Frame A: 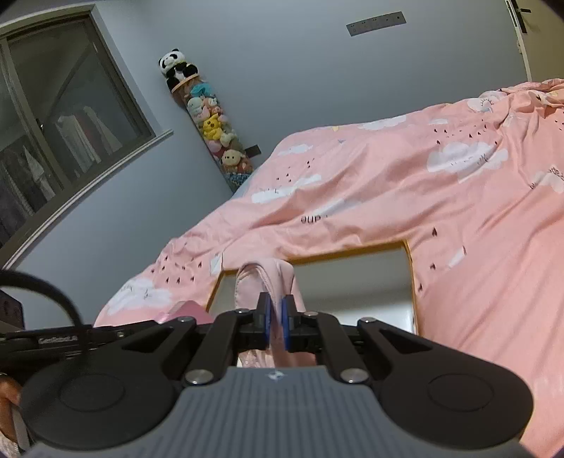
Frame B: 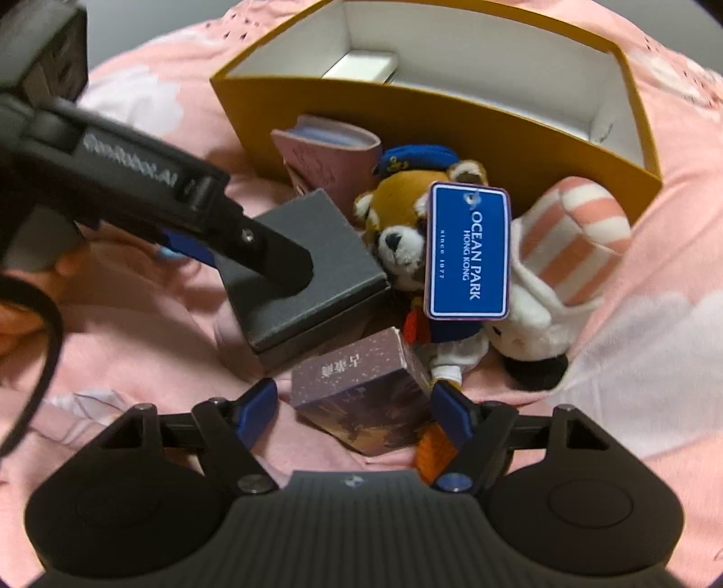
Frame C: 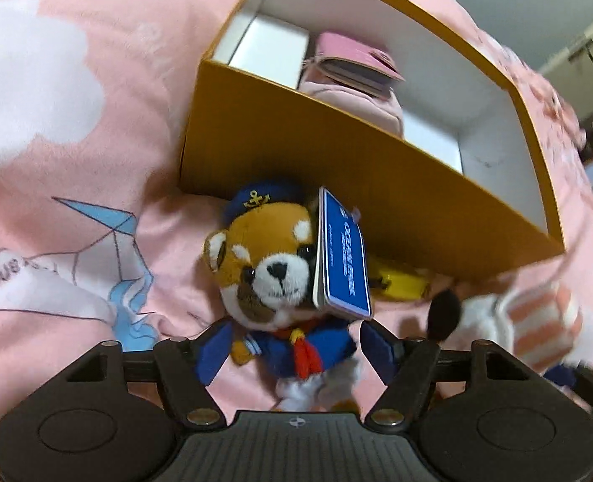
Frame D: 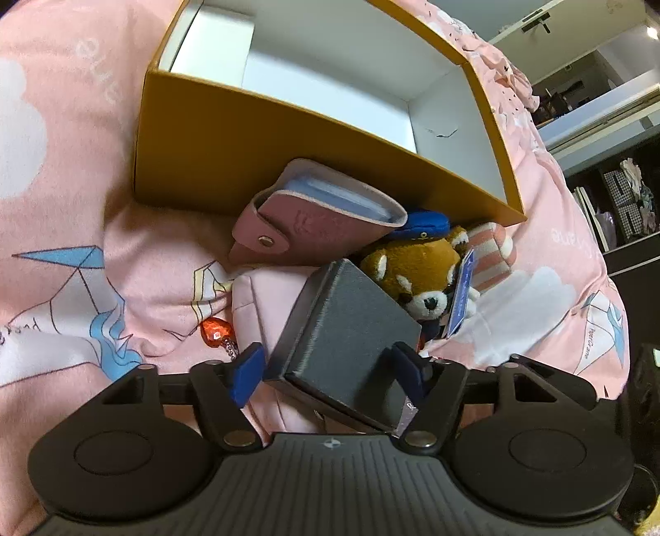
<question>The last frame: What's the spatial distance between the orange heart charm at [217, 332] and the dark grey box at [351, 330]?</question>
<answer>About 8.1 cm.</answer>
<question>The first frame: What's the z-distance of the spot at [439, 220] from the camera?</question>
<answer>About 42.0 cm.</answer>
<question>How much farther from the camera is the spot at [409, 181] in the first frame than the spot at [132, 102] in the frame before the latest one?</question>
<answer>37.8 cm.</answer>
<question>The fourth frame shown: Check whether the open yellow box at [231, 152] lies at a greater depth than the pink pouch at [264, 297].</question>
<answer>No.</answer>
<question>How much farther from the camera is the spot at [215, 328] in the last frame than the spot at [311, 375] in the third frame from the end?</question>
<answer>3.6 cm.</answer>
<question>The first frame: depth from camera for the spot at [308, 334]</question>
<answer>About 9.4 cm.</answer>
